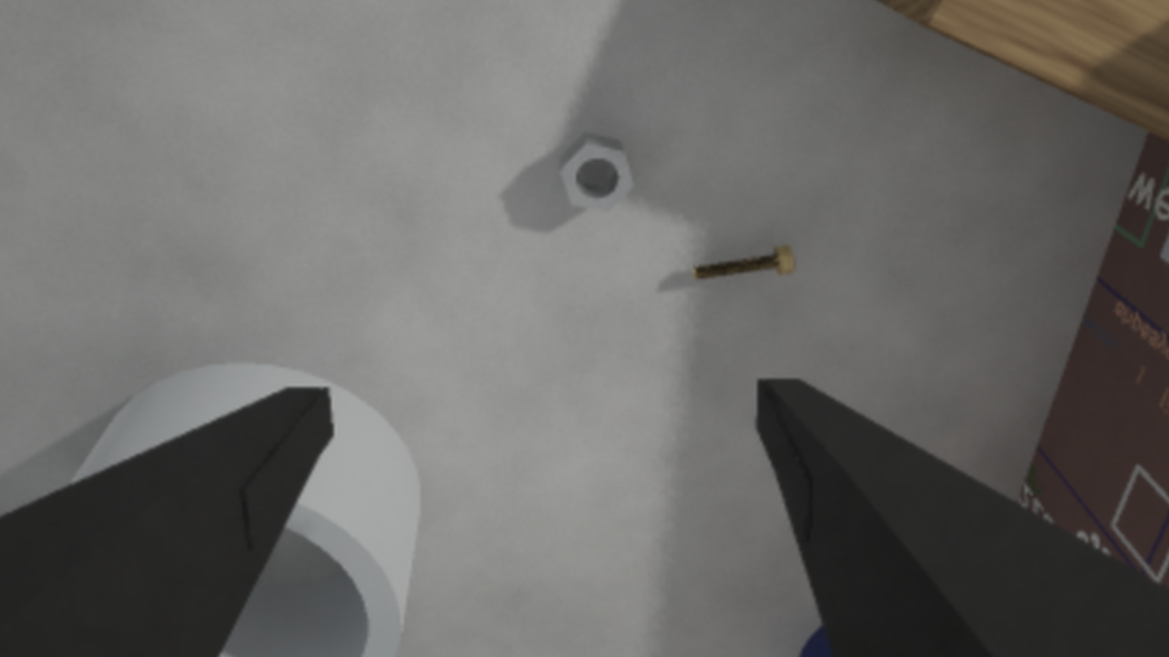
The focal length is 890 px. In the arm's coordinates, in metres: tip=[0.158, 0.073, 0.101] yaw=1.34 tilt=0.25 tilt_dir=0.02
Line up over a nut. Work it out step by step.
Nut: at (599, 193)
Spot straight below the gripper: (539, 201)
Error right in the image ~ 0.015 m
Error up in the image ~ 0.003 m
Image right, in the arm's axes = (cos(yaw), sin(yaw)) = (cos(1.34), sin(1.34)) = (0.229, 0.973)
Image up, in the arm's axes = (-sin(yaw), cos(yaw)) = (-0.973, 0.229)
Move = error right * image right + error up * image up = 0.015 * (0.229, 0.973) + 0.003 * (-0.973, 0.229) = (0.001, 0.015) m
Target = tip + move = (0.158, 0.073) + (0.001, 0.015) = (0.159, 0.088) m
Distance to move = sqrt(0.001**2 + 0.015**2) = 0.015 m
Lined up before moving (within 0.02 m)? 0.015 < 0.02, so yes
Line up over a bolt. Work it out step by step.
Bolt: at (747, 265)
Spot straight below the gripper: (539, 201)
Error right in the image ~ 0.053 m
Error up in the image ~ -0.018 m
Image right, in the arm's axes = (cos(yaw), sin(yaw)) = (cos(1.34), sin(1.34)) = (0.229, 0.973)
Image up, in the arm's axes = (-sin(yaw), cos(yaw)) = (-0.973, 0.229)
Move = error right * image right + error up * image up = 0.053 * (0.229, 0.973) + (-0.018) * (-0.973, 0.229) = (0.030, 0.047) m
Target = tip + move = (0.158, 0.073) + (0.030, 0.047) = (0.188, 0.120) m
Distance to move = sqrt(0.030**2 + 0.047**2) = 0.056 m
Lined up before moving (within 0.02 m)? 0.056 >= 0.02, so no
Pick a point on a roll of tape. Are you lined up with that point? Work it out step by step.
Roll of tape: at (346, 510)
Spot straight below the gripper: (539, 201)
Error right in the image ~ -0.050 m
Error up in the image ~ -0.061 m
Image right, in the arm's axes = (cos(yaw), sin(yaw)) = (cos(1.34), sin(1.34)) = (0.229, 0.973)
Image up, in the arm's axes = (-sin(yaw), cos(yaw)) = (-0.973, 0.229)
Move = error right * image right + error up * image up = -0.050 * (0.229, 0.973) + (-0.061) * (-0.973, 0.229) = (0.048, -0.063) m
Target = tip + move = (0.158, 0.073) + (0.048, -0.063) = (0.206, 0.010) m
Distance to move = sqrt(0.048**2 + (-0.063)**2) = 0.079 m
Lined up (within 0.02 m)? 0.079 >= 0.02, so no
